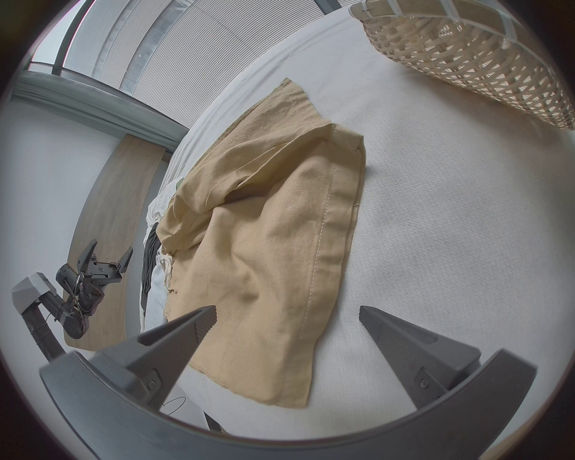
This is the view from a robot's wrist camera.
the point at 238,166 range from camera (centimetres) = 14.0
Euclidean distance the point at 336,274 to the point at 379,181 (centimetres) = 7.2
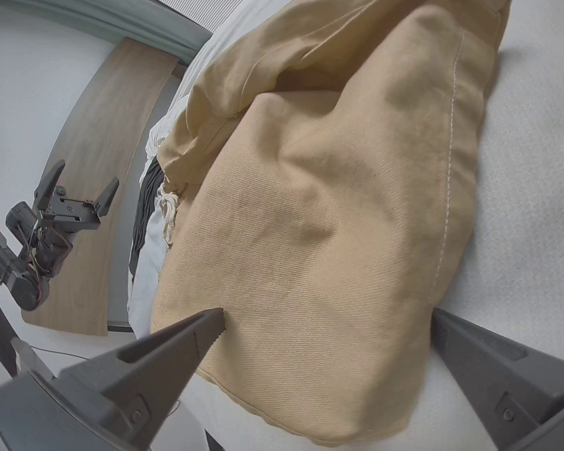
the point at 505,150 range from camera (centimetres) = 5.0
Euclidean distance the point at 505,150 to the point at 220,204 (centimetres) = 12.5
